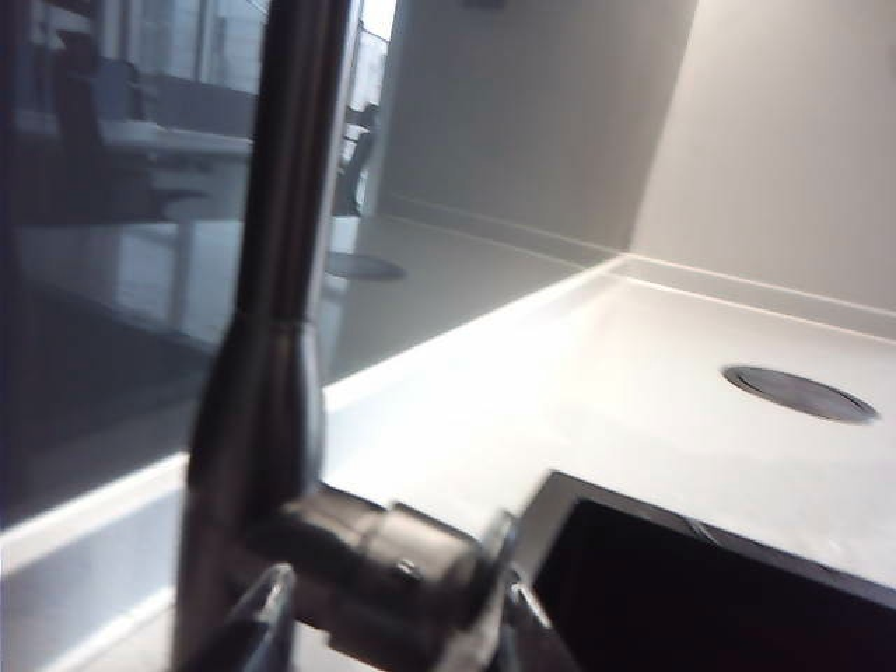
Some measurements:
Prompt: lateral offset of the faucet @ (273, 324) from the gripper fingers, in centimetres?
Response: 4.3 centimetres to the left

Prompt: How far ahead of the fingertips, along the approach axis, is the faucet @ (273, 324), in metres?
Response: about 0.090 metres

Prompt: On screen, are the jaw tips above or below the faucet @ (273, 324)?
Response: below

